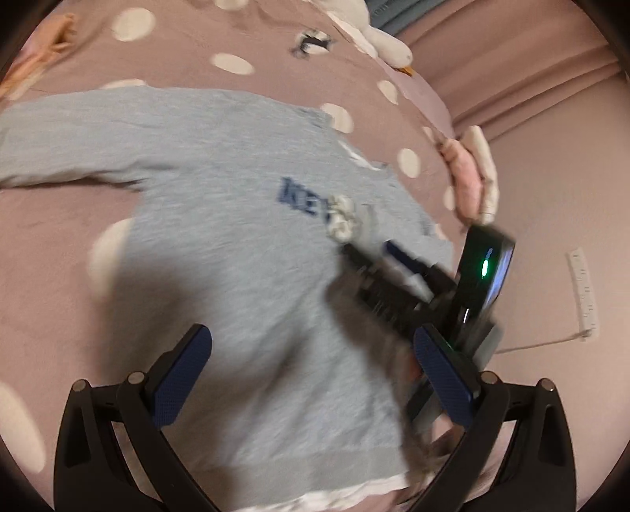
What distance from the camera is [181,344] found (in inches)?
3.22

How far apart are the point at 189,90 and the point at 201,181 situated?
133mm

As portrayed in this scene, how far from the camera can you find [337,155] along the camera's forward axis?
0.32 m

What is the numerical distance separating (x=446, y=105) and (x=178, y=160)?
144.0 centimetres

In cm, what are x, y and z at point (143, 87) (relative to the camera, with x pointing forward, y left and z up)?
(16.3, 18.9, 18.7)

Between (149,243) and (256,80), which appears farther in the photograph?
(256,80)

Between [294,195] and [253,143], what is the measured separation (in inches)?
2.84

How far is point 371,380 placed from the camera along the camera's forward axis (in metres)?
0.22

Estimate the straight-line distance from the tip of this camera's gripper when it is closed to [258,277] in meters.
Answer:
0.08

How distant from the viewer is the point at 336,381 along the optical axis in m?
0.20

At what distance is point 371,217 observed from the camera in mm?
325

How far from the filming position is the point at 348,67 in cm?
36.4

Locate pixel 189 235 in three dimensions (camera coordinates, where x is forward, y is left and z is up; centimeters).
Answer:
(16.4, 9.4, 1.6)

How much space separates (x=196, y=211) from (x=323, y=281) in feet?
0.44

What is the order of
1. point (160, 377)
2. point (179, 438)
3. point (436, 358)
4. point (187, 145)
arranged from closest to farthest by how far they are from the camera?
point (160, 377) → point (436, 358) → point (179, 438) → point (187, 145)

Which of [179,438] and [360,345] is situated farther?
[360,345]

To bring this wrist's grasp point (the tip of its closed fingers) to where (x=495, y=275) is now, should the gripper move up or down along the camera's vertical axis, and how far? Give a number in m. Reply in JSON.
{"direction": "up", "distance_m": 0.024}

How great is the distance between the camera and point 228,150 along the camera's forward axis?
20.1 cm

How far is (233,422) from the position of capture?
0.434 feet

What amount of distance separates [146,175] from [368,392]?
11.11 inches

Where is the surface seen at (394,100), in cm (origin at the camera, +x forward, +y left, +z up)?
(43.6, -17.6, 34.8)

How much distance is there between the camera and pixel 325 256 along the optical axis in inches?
9.71

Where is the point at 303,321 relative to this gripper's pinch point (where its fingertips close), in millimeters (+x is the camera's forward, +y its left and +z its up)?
(73, 10, -20)

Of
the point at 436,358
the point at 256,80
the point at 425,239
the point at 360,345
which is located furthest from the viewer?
the point at 425,239

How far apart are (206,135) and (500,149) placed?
166.3 centimetres

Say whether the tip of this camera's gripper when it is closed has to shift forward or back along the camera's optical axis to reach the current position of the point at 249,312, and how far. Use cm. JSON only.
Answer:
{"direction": "forward", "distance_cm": 4.3}

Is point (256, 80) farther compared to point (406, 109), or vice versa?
point (406, 109)
